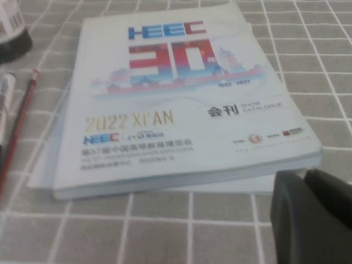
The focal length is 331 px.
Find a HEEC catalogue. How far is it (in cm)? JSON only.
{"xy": [181, 93], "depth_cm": 33.0}
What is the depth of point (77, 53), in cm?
39.2
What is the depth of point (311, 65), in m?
0.383
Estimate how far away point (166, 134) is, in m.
0.291
